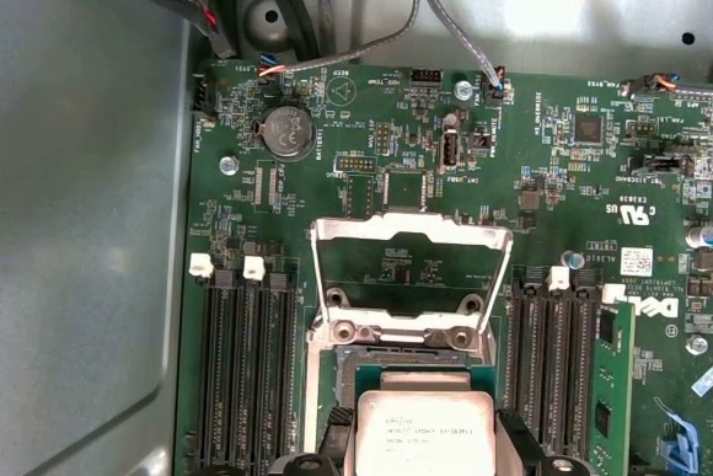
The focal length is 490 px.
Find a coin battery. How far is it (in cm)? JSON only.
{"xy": [285, 130], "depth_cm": 19.4}
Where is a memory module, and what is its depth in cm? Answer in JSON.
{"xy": [611, 386], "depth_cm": 17.6}
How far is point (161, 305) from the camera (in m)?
0.188
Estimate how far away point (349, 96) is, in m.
0.201
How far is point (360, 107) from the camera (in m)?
0.201
